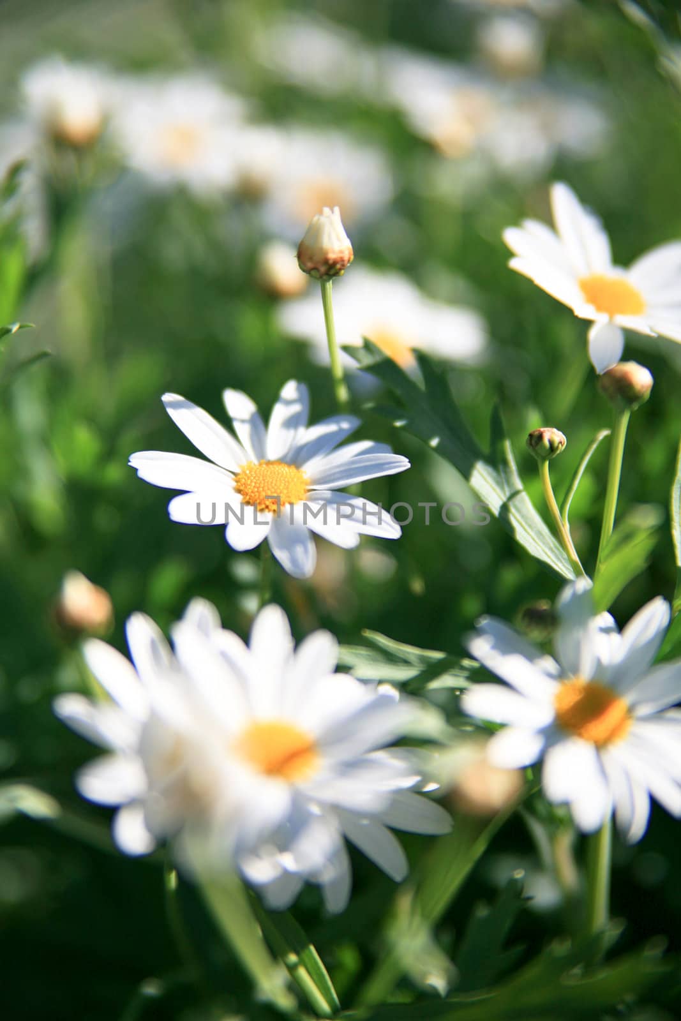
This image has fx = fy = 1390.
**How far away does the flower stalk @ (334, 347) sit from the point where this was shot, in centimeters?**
Approximately 24.2cm.

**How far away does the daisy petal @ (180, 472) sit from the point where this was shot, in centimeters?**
Approximately 22.4cm.

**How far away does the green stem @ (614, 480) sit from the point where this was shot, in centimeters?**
Approximately 22.9cm.

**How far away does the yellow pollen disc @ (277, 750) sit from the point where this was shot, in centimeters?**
Approximately 19.6cm.

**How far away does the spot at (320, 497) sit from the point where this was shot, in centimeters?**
Approximately 23.2cm.

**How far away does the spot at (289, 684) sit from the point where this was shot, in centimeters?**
Approximately 20.4cm.

